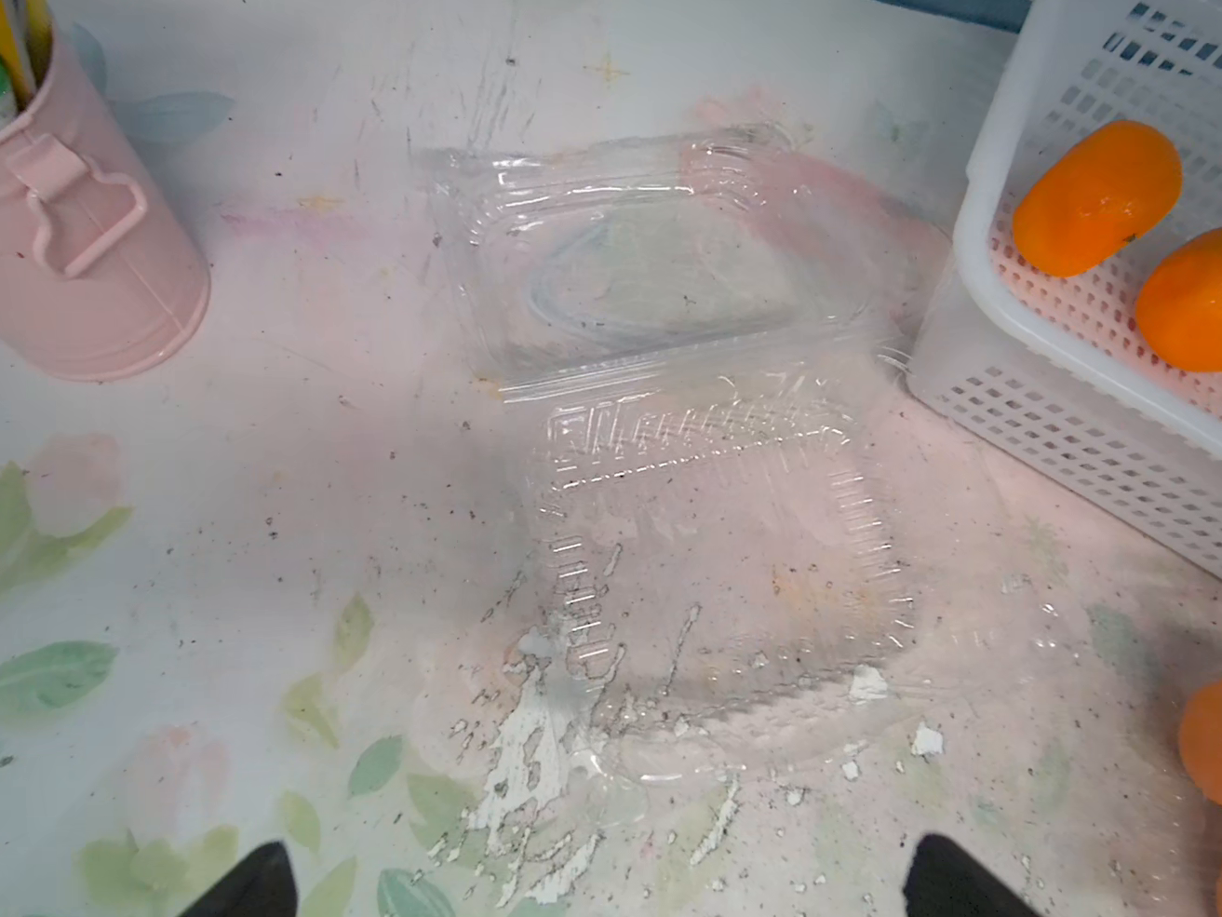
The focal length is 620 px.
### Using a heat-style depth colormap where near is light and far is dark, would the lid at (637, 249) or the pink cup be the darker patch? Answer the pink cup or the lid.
the lid

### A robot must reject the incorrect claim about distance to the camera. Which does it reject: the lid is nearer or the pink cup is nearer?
the lid is nearer

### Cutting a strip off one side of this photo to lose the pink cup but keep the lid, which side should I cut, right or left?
left

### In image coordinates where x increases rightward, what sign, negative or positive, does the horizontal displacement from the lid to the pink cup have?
negative

